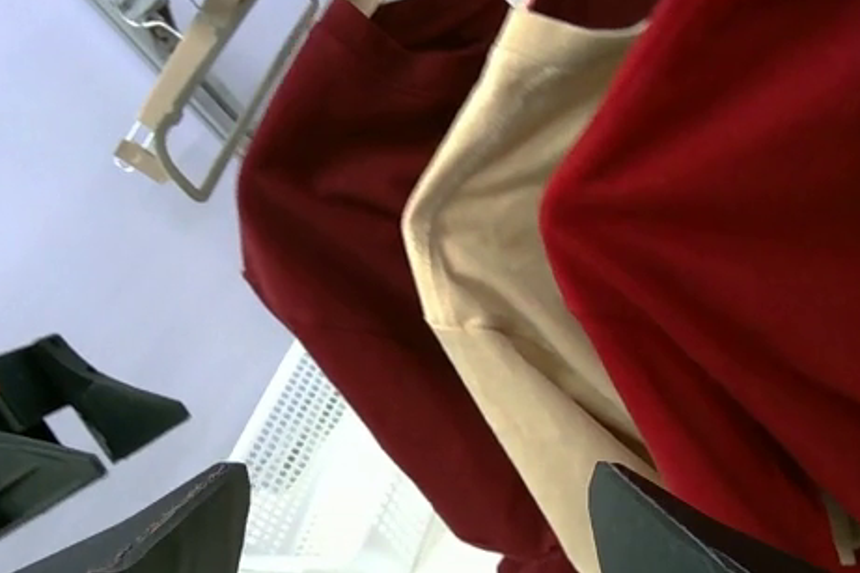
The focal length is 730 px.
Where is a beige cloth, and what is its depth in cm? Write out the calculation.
Position in the image: (527, 363)
Edges: (516, 10), (535, 496)
Apparent span = sqrt((535 - 516)^2 + (496 - 10)^2) = 486 px
Actual span ≈ 22.3 cm
Depth = focal length * actual span / apparent span = 730 * 22.3 / 486 = 33.5 cm
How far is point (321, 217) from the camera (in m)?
0.365
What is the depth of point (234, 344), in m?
0.917
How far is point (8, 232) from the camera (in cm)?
74.4
